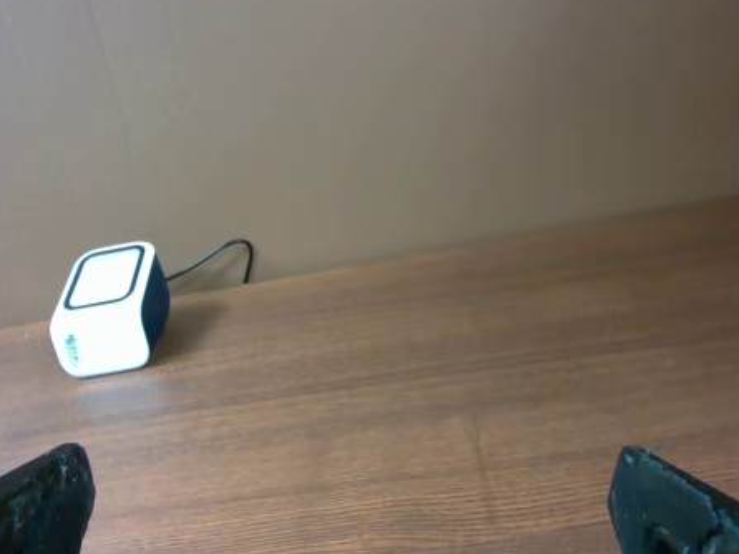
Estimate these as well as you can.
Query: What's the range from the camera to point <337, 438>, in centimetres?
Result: Measured from the camera, point <337, 438> is 37.7 cm away.
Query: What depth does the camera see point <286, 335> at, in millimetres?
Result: The depth of point <286, 335> is 518 mm.
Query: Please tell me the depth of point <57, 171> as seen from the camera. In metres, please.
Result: The estimated depth of point <57, 171> from the camera is 0.579 m.
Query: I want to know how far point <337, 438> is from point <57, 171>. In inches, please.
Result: Point <337, 438> and point <57, 171> are 17.5 in apart.
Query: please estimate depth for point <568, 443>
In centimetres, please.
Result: Relative to the camera, point <568, 443> sits at a depth of 34.0 cm.
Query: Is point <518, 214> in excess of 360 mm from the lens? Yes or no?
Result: yes
